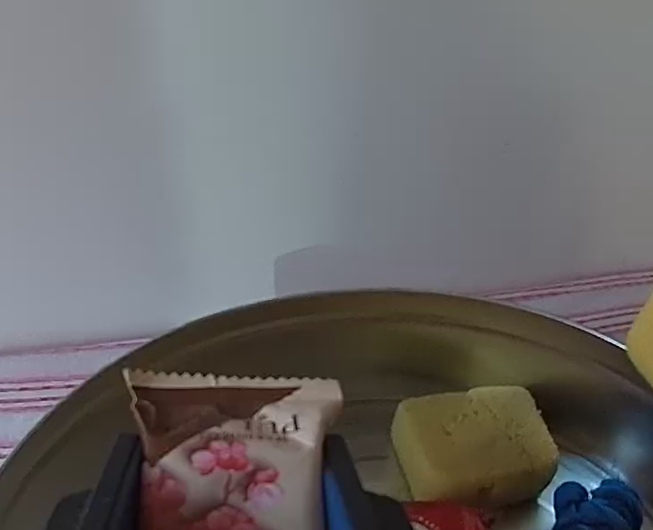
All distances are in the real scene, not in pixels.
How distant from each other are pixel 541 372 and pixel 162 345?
0.540 ft

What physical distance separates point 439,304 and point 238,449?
150 mm

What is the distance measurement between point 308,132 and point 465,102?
0.100m

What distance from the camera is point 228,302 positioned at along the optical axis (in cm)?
33.1

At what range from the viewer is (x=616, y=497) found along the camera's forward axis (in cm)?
18.3

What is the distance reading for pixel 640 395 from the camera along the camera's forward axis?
0.208 m

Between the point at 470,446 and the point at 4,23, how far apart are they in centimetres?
29.2

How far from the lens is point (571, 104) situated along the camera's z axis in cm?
34.3

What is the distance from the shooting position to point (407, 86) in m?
0.306

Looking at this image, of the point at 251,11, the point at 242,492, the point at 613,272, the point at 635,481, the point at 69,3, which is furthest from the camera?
the point at 613,272

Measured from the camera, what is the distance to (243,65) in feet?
0.901

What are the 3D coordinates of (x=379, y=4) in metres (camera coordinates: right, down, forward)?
(0.033, -0.142, 0.280)

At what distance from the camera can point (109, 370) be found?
175 mm

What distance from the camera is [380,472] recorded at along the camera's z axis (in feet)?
0.723

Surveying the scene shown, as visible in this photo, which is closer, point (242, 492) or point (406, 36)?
point (242, 492)

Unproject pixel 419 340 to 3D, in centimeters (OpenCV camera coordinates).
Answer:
(4.2, 3.3, 24.2)

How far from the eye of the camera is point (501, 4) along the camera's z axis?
29.9 centimetres

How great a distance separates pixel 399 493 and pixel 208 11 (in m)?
0.242

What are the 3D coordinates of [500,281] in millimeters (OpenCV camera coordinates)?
(127, 10, 391)

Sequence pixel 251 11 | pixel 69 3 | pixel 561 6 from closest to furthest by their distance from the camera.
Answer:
pixel 69 3
pixel 251 11
pixel 561 6

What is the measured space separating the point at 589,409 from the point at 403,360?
9.1cm

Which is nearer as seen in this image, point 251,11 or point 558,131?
point 251,11

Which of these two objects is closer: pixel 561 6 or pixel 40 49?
pixel 40 49
